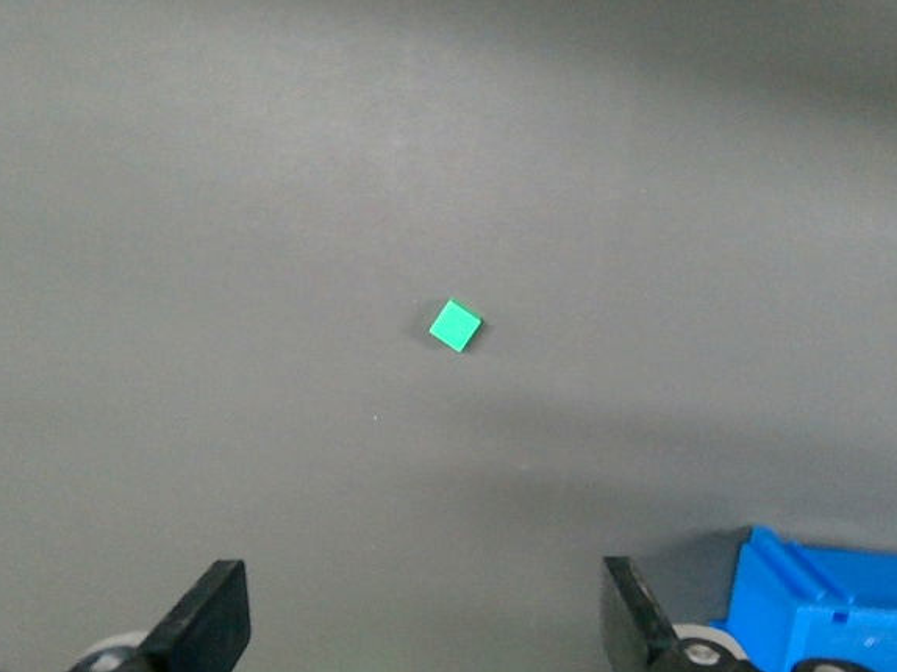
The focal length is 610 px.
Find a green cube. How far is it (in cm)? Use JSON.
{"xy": [457, 322], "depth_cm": 57.8}
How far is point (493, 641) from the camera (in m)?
0.659
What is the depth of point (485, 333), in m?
0.593
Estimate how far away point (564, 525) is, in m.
0.630
